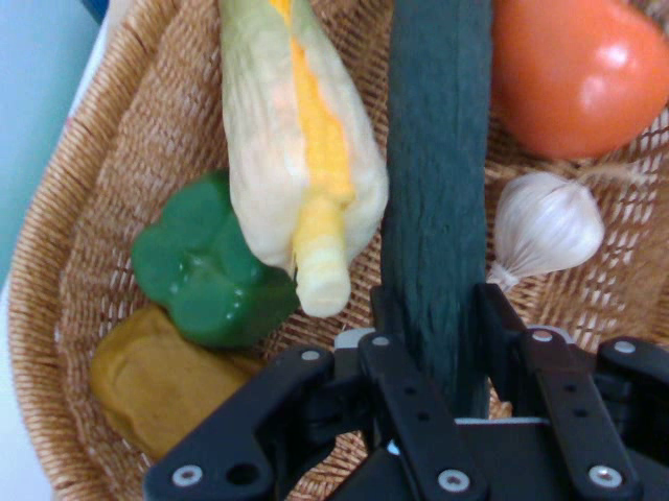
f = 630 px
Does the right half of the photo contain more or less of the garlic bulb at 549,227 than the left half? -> more
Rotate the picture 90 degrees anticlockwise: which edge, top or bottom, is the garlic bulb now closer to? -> top
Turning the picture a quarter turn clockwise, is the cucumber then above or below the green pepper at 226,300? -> below
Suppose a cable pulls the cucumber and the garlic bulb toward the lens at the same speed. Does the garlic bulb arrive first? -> no
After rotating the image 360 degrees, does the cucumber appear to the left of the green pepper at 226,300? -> no
